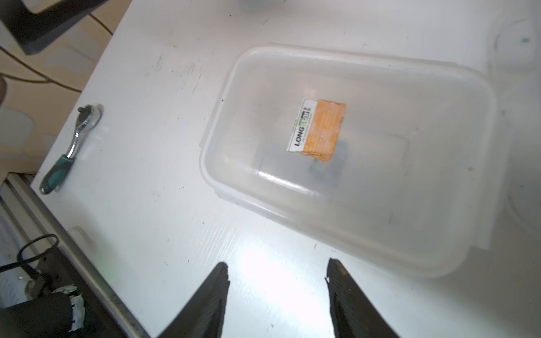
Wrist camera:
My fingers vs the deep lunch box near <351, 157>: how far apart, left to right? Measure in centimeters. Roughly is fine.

Right 8 centimetres

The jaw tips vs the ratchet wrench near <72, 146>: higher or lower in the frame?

Lower

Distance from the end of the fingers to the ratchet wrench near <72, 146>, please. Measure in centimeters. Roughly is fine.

43 centimetres

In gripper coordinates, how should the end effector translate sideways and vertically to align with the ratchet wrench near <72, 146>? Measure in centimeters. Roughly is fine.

Left 36 centimetres, down 3 centimetres

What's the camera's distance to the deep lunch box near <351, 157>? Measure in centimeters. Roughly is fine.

19 centimetres

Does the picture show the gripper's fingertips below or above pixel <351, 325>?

Above

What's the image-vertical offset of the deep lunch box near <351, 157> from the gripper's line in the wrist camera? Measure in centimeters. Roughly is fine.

Up 1 centimetre

